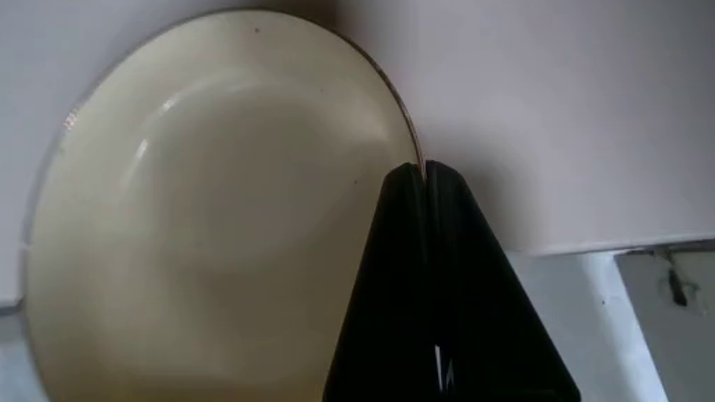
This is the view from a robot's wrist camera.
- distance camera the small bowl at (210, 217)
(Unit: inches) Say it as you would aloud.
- Seven inches.
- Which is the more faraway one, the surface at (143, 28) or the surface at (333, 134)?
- The surface at (143, 28).
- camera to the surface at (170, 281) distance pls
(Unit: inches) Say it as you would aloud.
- Seven inches.
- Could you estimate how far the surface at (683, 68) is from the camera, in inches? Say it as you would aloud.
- Six inches.
